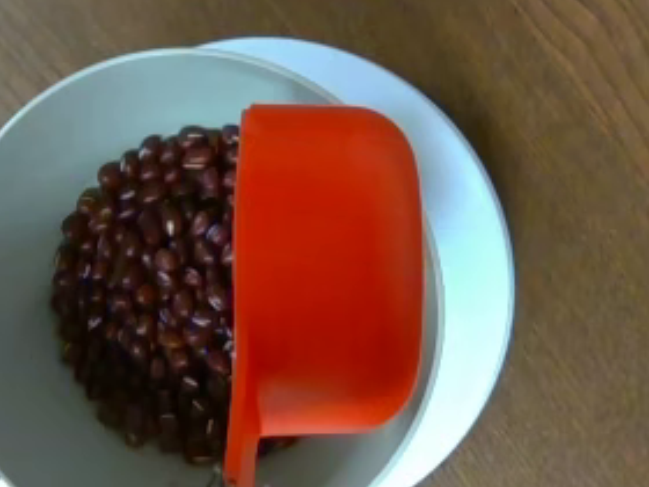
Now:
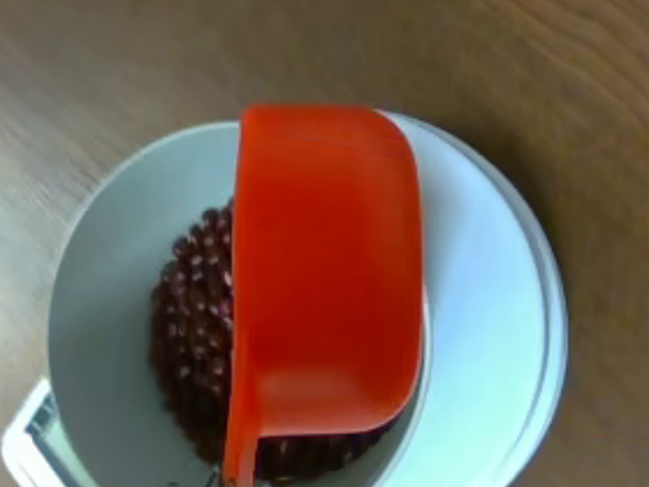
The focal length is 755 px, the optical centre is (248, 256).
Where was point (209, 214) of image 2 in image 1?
[152, 142]
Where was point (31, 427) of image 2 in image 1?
out of view
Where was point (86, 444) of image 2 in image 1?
out of view
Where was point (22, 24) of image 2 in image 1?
out of view
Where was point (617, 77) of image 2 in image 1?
[600, 77]
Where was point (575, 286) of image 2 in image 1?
[514, 282]
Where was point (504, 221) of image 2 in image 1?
[489, 217]
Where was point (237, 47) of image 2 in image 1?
out of view
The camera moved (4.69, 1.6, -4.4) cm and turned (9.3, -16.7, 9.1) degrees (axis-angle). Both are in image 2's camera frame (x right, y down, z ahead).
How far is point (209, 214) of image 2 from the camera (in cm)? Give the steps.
Same point in image 1: (152, 142)
Lens distortion: small
Without the rotation = (152, 142) rotated by (-9.3, 16.7, -9.1) degrees = (366, 264)
Disparity in x = 366 - 209 = 157 px
Pixels from centre = 366 - 248 = 118 px
Depth = (focal length · move right - pixels from centre · move ahead) / disparity = (755 · 4.69 - 118 · (-4.4)) / 157 = (3540.95 - (-519.2)) / 157 = 4060.15 / 157 = 25.9 cm
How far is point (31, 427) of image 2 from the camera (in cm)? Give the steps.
Same point in image 1: out of view, so can't triangulate
Depth by eye ≈ 32.1 cm
